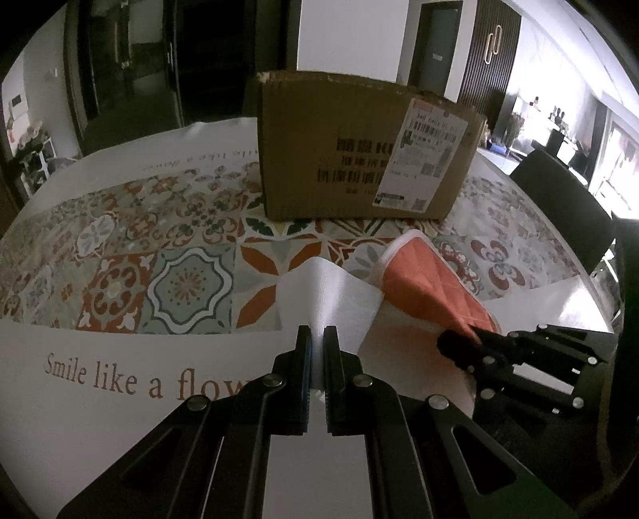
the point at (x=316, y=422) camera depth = 14.5 cm.
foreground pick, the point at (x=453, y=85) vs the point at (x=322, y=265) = The point at (x=322, y=265).
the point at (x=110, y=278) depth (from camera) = 20.0 cm.
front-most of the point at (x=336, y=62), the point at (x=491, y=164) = The point at (x=491, y=164).
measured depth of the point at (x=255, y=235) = 25.2 cm.
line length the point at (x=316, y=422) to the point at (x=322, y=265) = 10.7 cm.
